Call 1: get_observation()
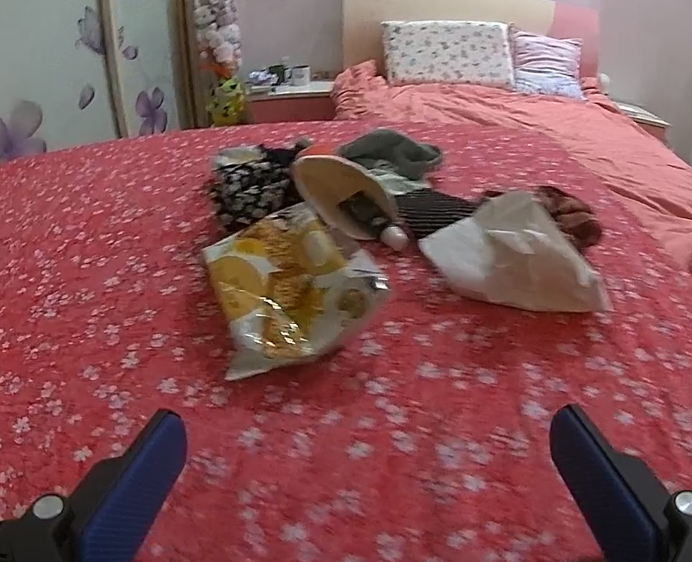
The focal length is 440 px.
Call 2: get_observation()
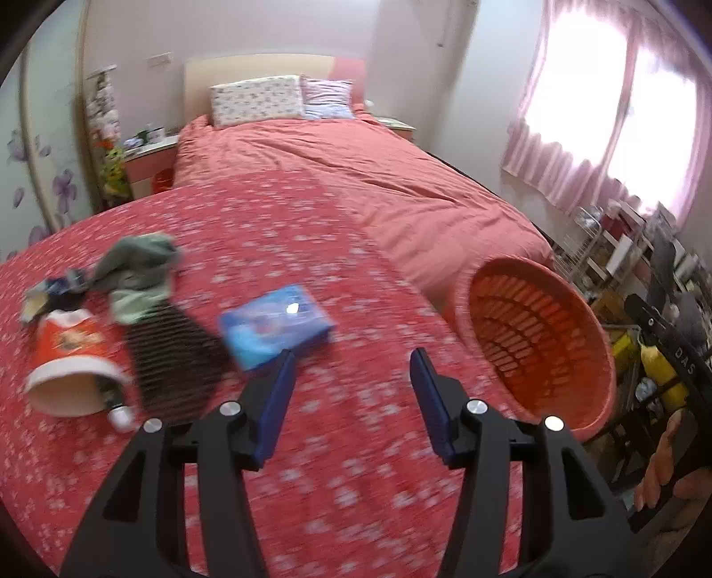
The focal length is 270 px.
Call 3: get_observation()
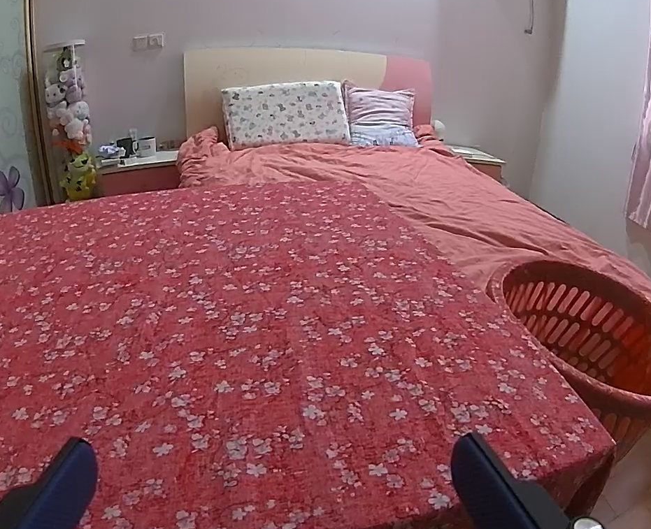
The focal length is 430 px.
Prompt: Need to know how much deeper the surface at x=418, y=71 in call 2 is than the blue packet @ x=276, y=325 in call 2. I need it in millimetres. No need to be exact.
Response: It's 1823 mm farther away.

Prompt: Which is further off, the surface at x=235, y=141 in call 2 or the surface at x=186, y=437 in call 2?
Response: Farther: the surface at x=235, y=141 in call 2

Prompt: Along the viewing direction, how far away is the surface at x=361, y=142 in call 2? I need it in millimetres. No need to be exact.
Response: It's about 1416 mm away.

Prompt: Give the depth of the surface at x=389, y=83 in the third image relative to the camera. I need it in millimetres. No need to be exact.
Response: I'd estimate 2405 mm.

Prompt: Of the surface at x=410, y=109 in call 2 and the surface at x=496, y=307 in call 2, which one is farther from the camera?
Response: The surface at x=410, y=109 in call 2 is the more distant one.

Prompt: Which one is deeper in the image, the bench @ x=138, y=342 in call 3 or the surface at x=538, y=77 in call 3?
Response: Farther: the surface at x=538, y=77 in call 3

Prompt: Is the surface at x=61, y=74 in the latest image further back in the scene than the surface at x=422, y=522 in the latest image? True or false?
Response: true

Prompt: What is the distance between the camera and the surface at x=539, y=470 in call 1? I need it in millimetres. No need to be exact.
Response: That's 172 mm.

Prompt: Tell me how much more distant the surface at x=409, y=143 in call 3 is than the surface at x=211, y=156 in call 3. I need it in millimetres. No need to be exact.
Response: by 453 mm

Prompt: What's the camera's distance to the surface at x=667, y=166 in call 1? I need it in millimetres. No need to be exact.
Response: That's 1247 mm.

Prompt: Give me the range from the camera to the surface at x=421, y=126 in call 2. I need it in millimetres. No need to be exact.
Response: The camera is 2534 mm from the surface at x=421, y=126 in call 2.

